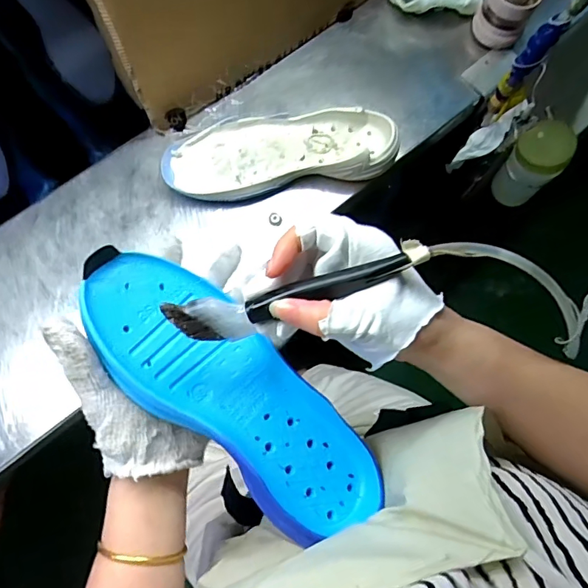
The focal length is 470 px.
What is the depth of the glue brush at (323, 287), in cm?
28.5
